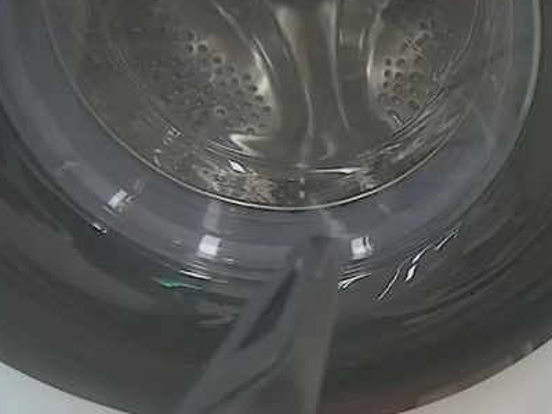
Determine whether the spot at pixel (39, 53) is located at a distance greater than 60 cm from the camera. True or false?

False

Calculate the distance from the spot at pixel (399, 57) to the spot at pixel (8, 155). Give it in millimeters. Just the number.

225

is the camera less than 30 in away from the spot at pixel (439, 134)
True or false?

True

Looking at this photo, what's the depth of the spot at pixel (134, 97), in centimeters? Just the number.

46.1

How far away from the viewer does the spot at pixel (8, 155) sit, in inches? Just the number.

16.5

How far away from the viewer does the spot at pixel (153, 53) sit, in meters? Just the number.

0.447

